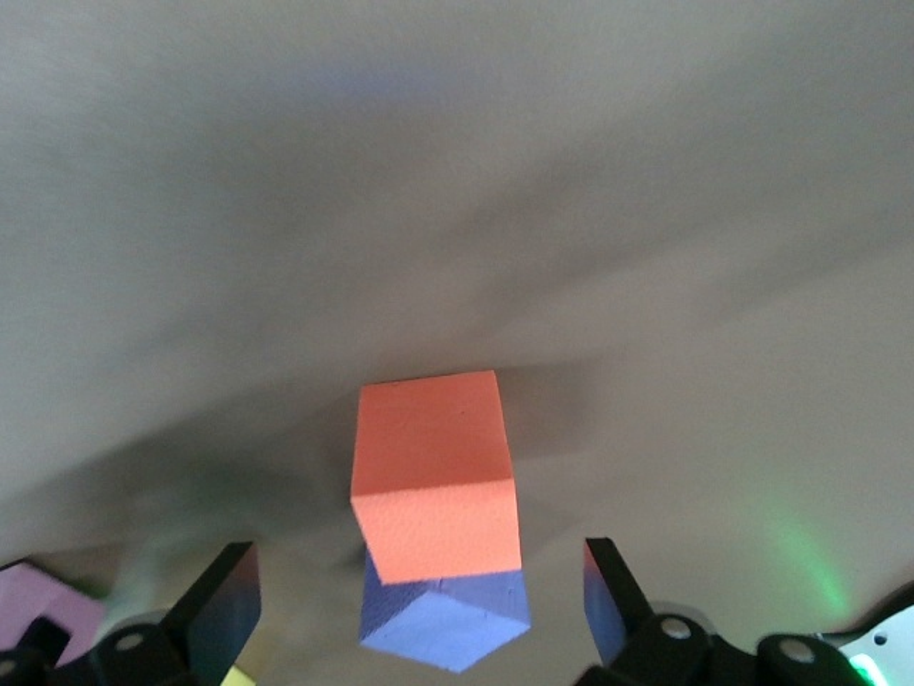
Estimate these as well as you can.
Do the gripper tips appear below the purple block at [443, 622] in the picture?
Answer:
No.
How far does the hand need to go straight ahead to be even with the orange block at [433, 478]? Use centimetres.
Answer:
3.6 centimetres forward.
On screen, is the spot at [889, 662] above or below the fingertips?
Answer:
Below.
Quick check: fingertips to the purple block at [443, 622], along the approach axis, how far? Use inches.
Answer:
3.3 inches.
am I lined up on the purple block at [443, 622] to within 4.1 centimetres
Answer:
no
